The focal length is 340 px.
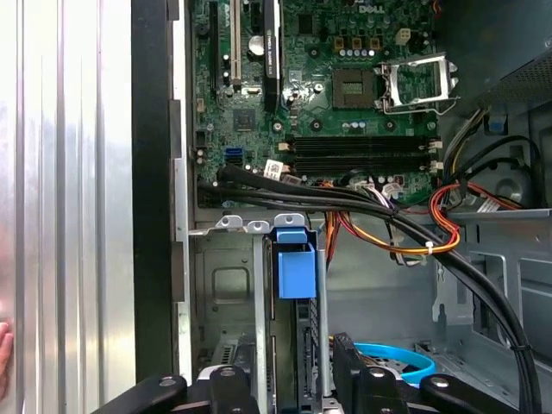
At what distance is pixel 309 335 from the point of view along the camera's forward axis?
0.198 meters

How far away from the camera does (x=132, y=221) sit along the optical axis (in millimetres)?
173

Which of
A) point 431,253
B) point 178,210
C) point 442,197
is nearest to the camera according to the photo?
point 178,210

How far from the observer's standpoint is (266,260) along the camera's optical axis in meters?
0.200

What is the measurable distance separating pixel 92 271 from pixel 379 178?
0.979ft

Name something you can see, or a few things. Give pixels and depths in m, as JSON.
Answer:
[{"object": "disk", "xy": [295, 263], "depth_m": 0.193}]

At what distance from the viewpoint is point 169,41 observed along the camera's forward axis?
181 mm

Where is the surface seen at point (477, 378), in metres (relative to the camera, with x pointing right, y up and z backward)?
(0.167, -0.139, -0.280)

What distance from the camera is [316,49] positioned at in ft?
1.123

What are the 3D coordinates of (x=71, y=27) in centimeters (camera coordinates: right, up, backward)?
(-21.2, 19.0, -34.9)

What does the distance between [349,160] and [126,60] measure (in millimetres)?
251

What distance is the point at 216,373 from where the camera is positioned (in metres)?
0.107

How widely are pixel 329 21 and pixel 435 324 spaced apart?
0.332 metres

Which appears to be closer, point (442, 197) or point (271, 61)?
point (271, 61)

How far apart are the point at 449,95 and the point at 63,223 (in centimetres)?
40.3

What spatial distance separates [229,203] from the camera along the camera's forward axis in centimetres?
33.1

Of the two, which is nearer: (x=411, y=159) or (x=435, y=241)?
(x=435, y=241)

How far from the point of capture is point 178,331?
0.178 m
